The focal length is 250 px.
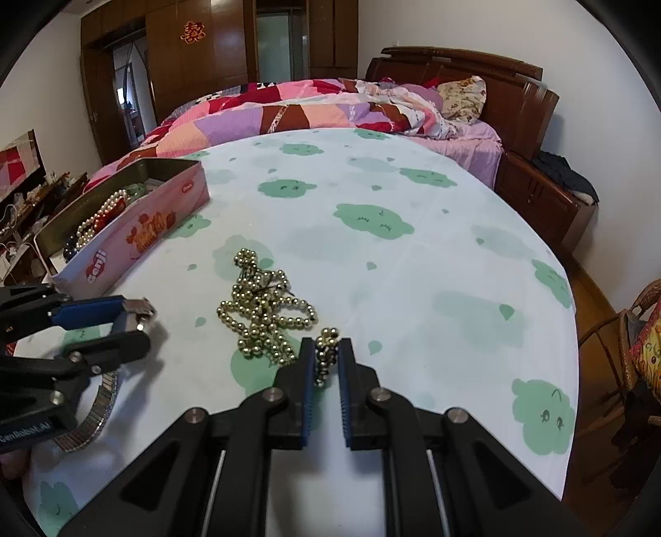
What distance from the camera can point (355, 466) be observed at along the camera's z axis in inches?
3.51

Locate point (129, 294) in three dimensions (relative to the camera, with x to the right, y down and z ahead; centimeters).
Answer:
(-15.8, 1.0, 16.3)

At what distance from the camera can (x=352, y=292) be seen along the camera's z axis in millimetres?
161

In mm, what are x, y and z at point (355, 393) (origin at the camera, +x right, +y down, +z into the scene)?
(12, 40, 83)

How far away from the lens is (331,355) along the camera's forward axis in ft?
0.397

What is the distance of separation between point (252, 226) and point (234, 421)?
0.179m

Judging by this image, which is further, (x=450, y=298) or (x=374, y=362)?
(x=450, y=298)

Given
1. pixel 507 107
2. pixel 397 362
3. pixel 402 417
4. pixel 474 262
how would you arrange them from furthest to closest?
pixel 507 107, pixel 474 262, pixel 397 362, pixel 402 417

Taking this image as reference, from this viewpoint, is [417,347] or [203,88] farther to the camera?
[203,88]

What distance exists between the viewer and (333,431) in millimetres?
102

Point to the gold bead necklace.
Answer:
(264, 314)

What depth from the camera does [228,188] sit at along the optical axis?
272mm

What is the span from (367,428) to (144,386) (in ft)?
0.424

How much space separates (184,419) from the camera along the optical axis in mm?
63

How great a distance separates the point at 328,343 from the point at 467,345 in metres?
0.082

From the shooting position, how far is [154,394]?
111 millimetres

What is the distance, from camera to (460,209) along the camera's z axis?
0.225m

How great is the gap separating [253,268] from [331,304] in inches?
2.50
